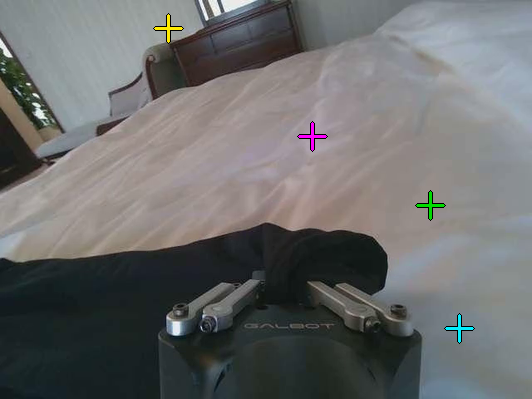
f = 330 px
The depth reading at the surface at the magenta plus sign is 552mm.
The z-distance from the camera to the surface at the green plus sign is 298mm.
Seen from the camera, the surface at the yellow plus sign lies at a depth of 3380mm.
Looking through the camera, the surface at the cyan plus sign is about 198mm away.
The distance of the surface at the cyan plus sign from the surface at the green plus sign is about 129mm.
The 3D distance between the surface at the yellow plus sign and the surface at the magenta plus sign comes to 3470mm.
